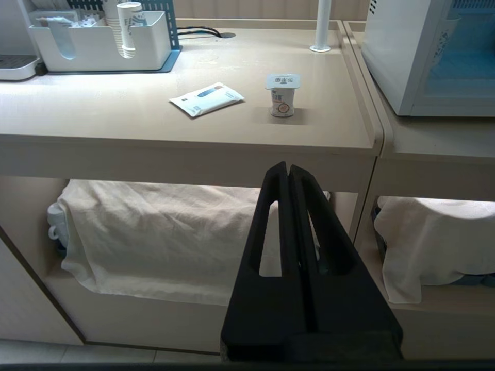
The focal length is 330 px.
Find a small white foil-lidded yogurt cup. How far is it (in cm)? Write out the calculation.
Location: (282, 84)
Opposite edges: (283, 74), (283, 116)
Apparent size = 116 - 74 = 42 px
True size ≈ 7.6 cm
Depth = focal length · true size / apparent size = 330 · 7.6 / 42 = 59.7 cm
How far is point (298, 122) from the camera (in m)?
0.616
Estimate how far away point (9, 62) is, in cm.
79.7
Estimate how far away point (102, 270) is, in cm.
94.2
